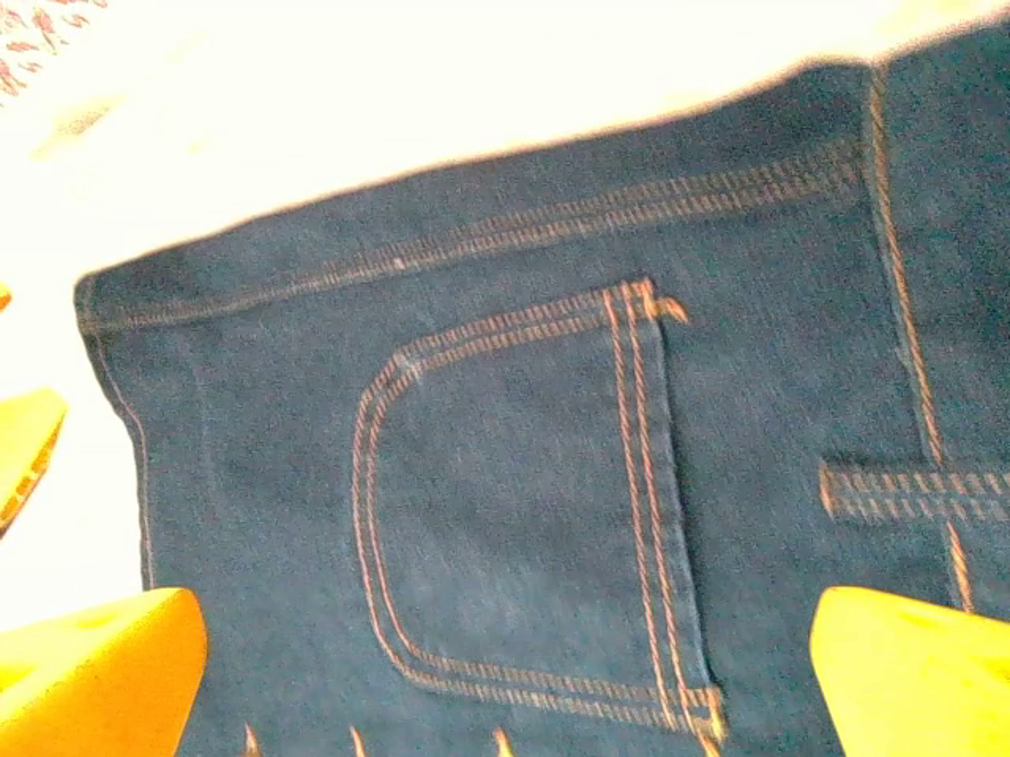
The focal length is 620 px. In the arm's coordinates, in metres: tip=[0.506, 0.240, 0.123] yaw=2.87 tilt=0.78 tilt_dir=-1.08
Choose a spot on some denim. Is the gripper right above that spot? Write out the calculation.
Denim: pixel (521, 445)
Where the gripper would land: (715, 529)
Error right in the picture ≈ -0.067 m
Error up in the picture ≈ 0.025 m
Picture right, in the arm's axes = (cos(yaw), sin(yaw)) = (cos(2.87), sin(2.87)) = (-0.963, 0.268)
Picture up, in the arm's axes = (-sin(yaw), cos(yaw)) = (-0.268, -0.963)
Move = error right × picture right + error up × picture up = -0.067 × (-0.963, 0.268) + 0.025 × (-0.268, -0.963) = (0.058, -0.042) m
Goal = tip + move = (0.506, 0.240) + (0.058, -0.042) = (0.564, 0.198) m
Distance to move = √(0.058² + (-0.042)²) = 0.072 m
Lined up (within 0.02 m)? 0.072 ≥ 0.02, so no
